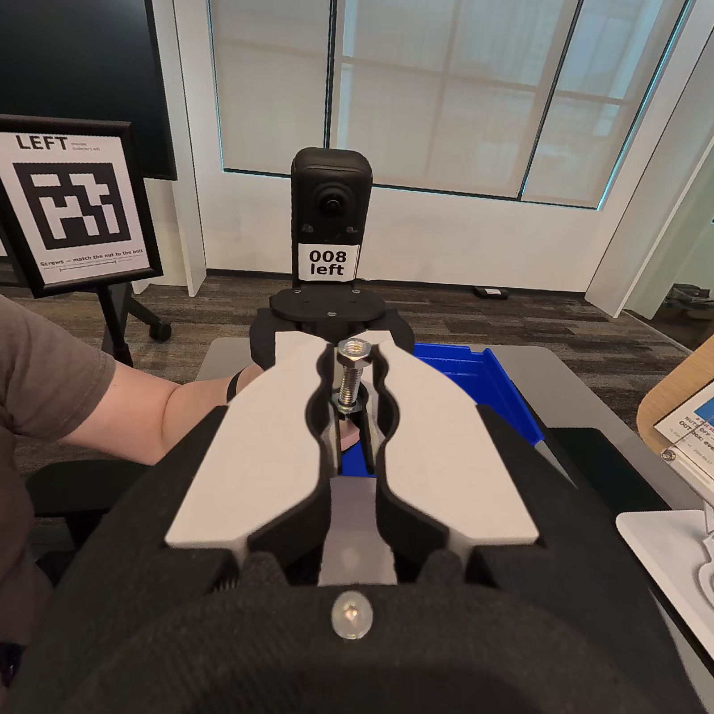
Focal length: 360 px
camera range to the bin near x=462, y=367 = 0.62 m
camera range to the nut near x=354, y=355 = 0.14 m
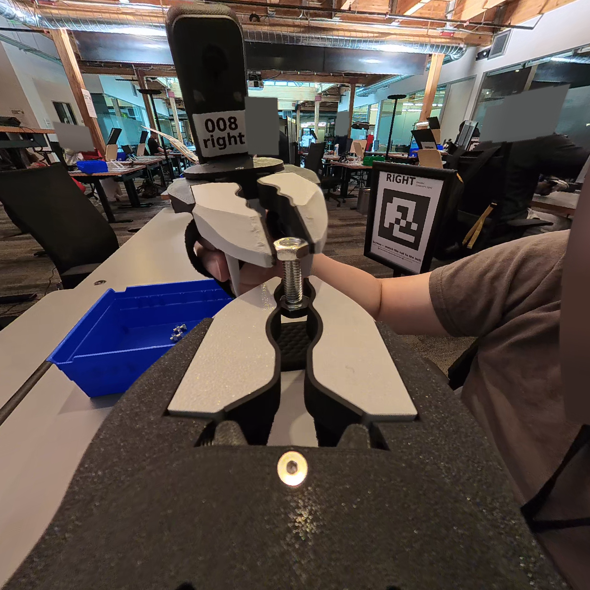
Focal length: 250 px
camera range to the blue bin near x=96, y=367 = 0.38 m
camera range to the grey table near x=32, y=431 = 0.37 m
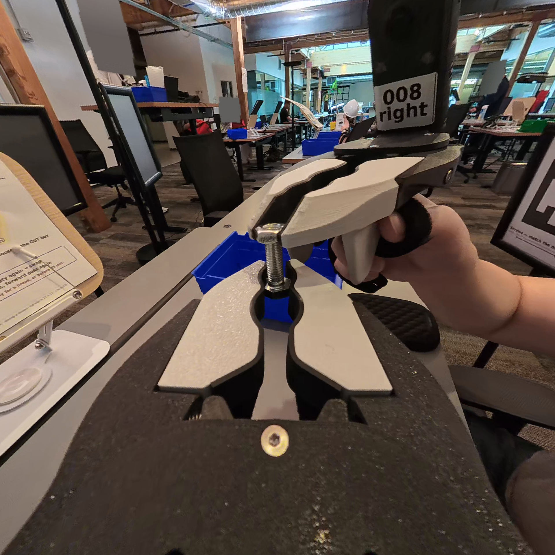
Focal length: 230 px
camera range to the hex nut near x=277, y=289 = 0.11 m
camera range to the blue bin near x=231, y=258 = 0.62 m
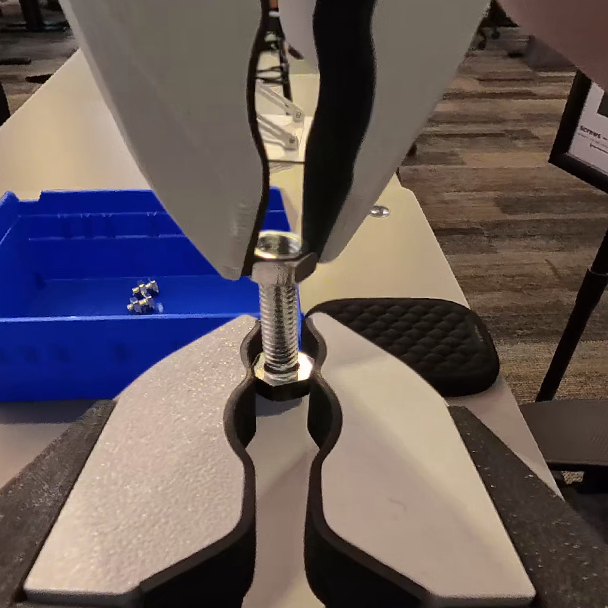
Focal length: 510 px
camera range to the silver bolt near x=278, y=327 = 0.11 m
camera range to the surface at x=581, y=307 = 0.88 m
